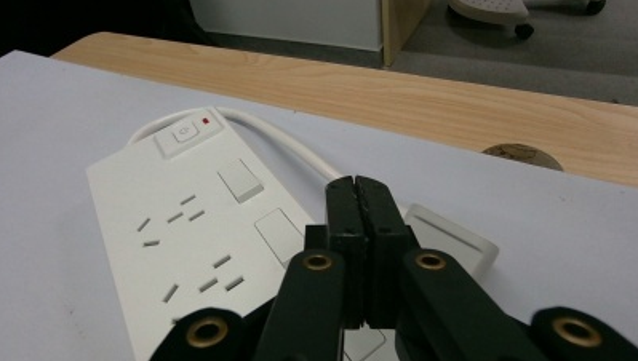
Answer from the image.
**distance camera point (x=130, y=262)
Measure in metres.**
~0.154 metres

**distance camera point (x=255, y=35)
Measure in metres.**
~1.594 metres

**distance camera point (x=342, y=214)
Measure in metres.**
~0.087 metres

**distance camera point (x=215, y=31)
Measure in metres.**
~1.675 metres

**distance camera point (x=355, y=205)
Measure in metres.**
~0.092 metres

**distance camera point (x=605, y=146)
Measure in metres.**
~0.211 metres

